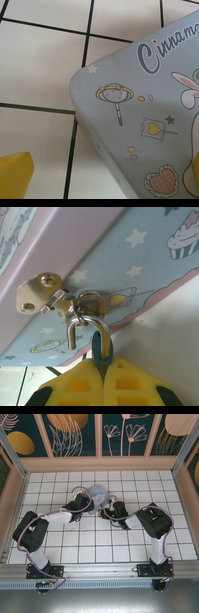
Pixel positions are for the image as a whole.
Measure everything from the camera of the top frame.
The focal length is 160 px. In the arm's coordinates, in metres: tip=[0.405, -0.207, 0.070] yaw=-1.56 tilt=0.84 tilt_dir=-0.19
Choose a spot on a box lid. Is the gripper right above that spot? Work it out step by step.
Box lid: pixel (161, 108)
Spot straight below the gripper: (113, 160)
Offset right in the image ≈ 0.028 m
Offset up in the image ≈ 0.030 m
Image right, in the arm's axes = (cos(yaw), sin(yaw)) = (cos(-1.56), sin(-1.56)) = (0.011, -1.000)
Image up, in the arm's axes = (-sin(yaw), cos(yaw)) = (1.000, 0.011)
Move = offset right × image right + offset up × image up = 0.028 × (0.011, -1.000) + 0.030 × (1.000, 0.011) = (0.030, -0.028) m
Target = tip + move = (0.405, -0.207) + (0.030, -0.028) = (0.435, -0.235) m
Length of the move = √(0.030² + (-0.028)²) = 0.041 m
Lined up (within 0.02 m)? 0.041 ≥ 0.02, so no
